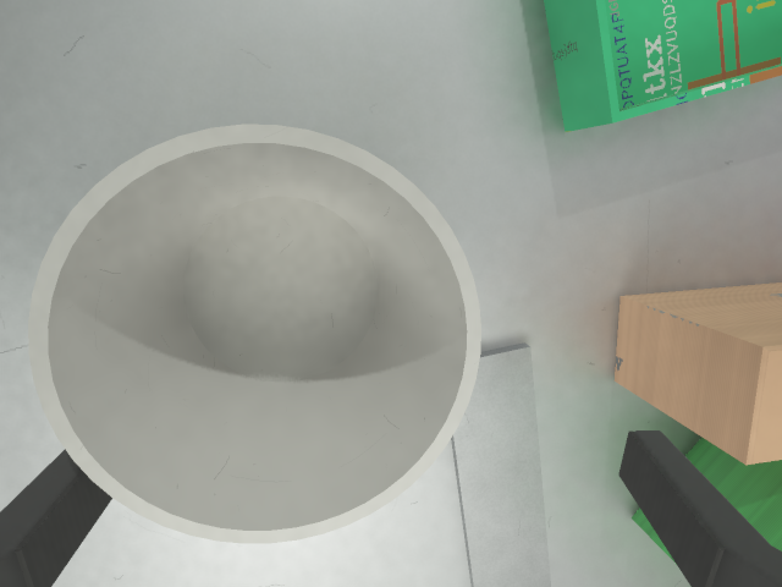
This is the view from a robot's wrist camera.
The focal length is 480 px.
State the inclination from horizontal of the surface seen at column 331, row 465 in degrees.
79
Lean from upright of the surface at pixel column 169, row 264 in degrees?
11
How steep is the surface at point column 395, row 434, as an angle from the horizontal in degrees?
79
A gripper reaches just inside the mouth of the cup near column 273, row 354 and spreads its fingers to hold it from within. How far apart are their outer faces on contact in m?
0.07
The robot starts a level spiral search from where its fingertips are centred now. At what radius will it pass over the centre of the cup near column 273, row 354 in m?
0.03
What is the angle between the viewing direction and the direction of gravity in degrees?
16
